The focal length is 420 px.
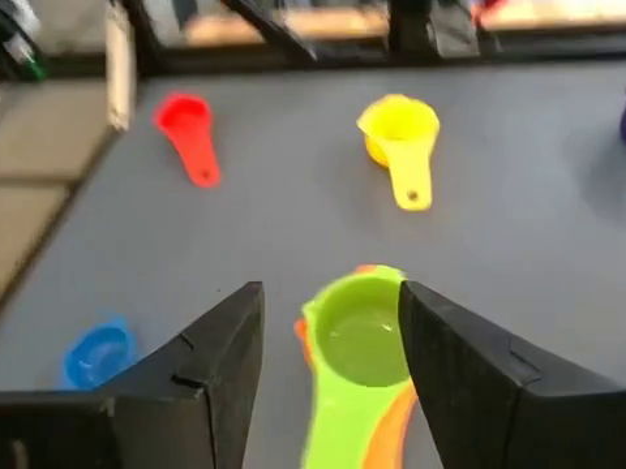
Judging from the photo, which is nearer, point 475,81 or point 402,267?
point 402,267

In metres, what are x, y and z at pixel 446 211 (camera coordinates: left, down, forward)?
(-0.129, -0.022, 0.420)

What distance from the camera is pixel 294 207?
45.0 centimetres

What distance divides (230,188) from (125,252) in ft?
0.431

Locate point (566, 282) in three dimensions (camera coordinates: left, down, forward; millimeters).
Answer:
(-206, 39, 353)

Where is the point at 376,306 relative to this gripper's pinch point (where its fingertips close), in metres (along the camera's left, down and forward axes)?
(-0.042, 0.037, 0.222)

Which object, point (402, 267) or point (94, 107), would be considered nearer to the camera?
point (402, 267)

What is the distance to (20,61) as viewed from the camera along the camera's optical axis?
27.91 inches

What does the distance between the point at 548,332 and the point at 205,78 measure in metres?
0.578

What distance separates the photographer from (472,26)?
24.01 inches

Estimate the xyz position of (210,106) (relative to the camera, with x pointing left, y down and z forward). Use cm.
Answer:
(14.7, -18.4, 60.7)

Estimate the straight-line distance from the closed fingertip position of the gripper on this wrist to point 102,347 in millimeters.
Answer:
304

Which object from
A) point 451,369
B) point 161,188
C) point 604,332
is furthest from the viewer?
point 161,188

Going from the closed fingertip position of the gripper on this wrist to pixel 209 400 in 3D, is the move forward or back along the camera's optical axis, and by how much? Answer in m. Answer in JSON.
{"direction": "back", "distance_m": 0.050}

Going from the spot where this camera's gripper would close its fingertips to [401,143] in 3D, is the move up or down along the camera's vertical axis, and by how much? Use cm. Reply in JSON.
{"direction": "up", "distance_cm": 10.9}

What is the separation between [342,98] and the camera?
0.578 m

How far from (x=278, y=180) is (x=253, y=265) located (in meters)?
0.120

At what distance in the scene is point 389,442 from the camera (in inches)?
9.39

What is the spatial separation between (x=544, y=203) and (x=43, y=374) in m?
0.476

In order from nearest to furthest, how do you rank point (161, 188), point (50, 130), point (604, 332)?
point (604, 332)
point (161, 188)
point (50, 130)

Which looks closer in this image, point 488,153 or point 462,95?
point 488,153

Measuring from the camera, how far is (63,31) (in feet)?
2.591

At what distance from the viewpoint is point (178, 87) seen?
0.657 meters

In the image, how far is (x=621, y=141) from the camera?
45.7 cm

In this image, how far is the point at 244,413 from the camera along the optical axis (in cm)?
8.2

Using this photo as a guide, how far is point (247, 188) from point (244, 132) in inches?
4.40
